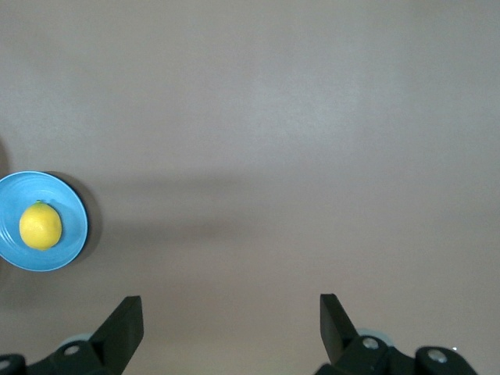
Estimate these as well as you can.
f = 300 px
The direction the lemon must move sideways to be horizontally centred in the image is right.
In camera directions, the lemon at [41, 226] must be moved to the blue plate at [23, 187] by 5.7 centimeters left, 7.1 centimeters up and 3.3 centimeters forward.
